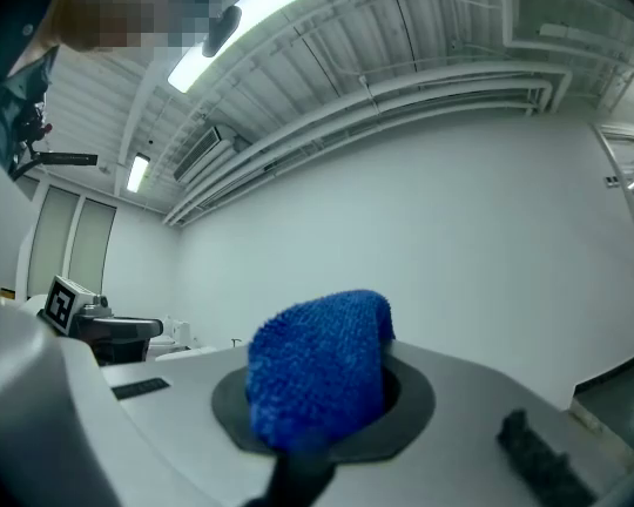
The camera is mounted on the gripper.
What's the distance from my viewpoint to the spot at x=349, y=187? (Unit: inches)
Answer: About 57.6 in.
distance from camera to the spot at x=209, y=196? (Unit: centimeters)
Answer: I'd estimate 254.9 cm.
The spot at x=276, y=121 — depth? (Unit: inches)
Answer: I'd say 62.6 in.
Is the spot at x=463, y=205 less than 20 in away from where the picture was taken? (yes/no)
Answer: No
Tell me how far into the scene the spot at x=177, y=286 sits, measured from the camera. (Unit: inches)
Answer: 131.5 in or so.
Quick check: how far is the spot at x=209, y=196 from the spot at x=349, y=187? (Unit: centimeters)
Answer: About 231.9 cm, straight-line.
